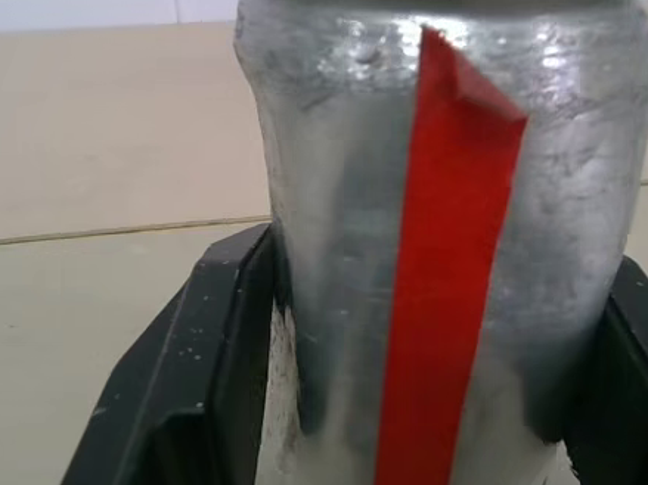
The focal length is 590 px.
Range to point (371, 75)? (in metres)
0.056

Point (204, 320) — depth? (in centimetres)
7.1

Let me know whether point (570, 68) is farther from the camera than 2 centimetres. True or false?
true

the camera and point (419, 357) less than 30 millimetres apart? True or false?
false

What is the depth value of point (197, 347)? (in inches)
2.6

